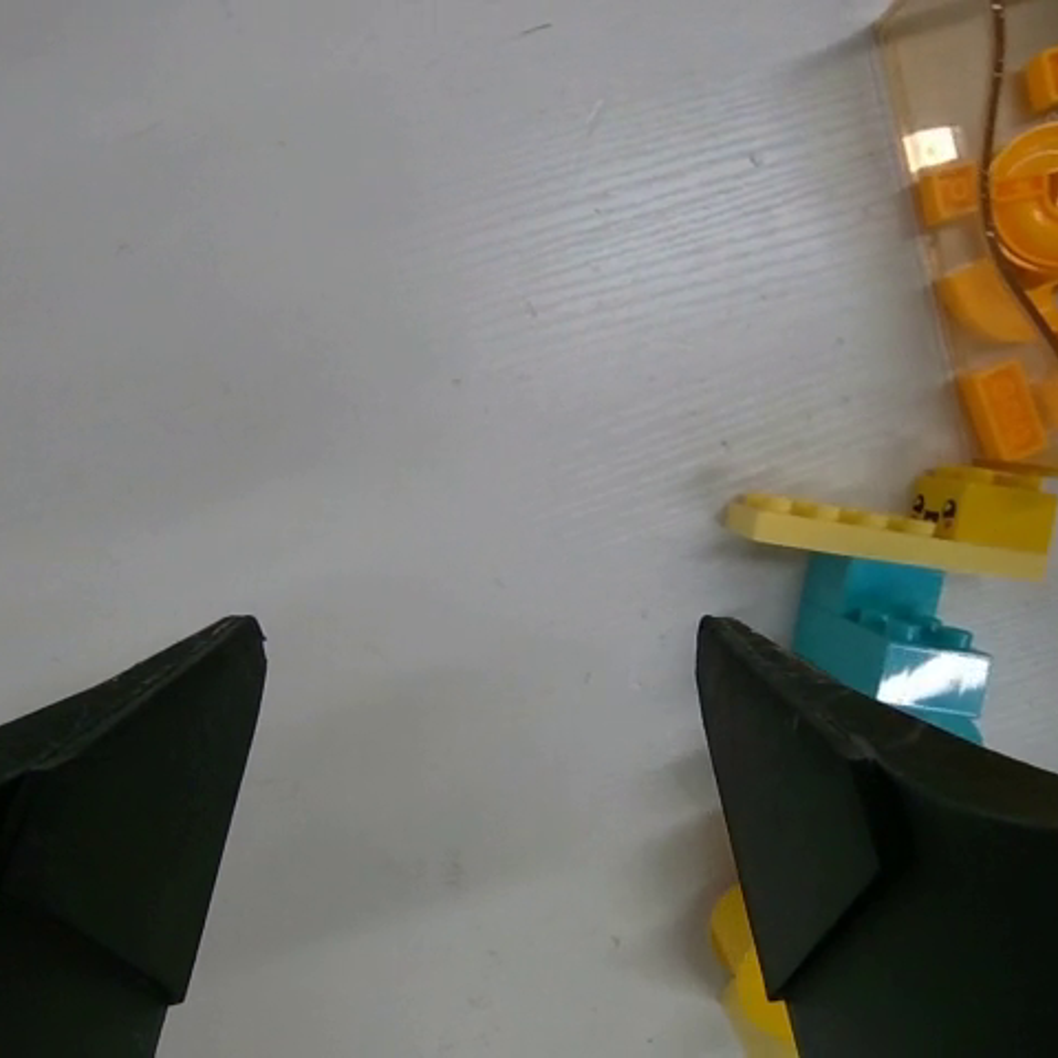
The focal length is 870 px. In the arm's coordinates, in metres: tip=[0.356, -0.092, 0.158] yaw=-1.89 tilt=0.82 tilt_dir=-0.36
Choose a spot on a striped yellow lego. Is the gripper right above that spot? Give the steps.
Striped yellow lego: at (768, 519)
Spot straight below the gripper: (475, 559)
Offset right in the picture ≈ 0.090 m
Offset up in the picture ≈ 0.014 m
Picture right, in the arm's axes = (cos(yaw), sin(yaw)) = (cos(-1.89), sin(-1.89)) = (-0.314, -0.949)
Picture up, in the arm's axes = (-sin(yaw), cos(yaw)) = (0.949, -0.314)
Move = offset right × picture right + offset up × picture up = 0.090 × (-0.314, -0.949) + 0.014 × (0.949, -0.314) = (-0.015, -0.090) m
New position = tip + move = (0.356, -0.092) + (-0.015, -0.090) = (0.341, -0.182) m
Distance to move = √((-0.015)² + (-0.090)²) = 0.091 m
Lined up (within 0.02 m)? 0.091 ≥ 0.02, so no
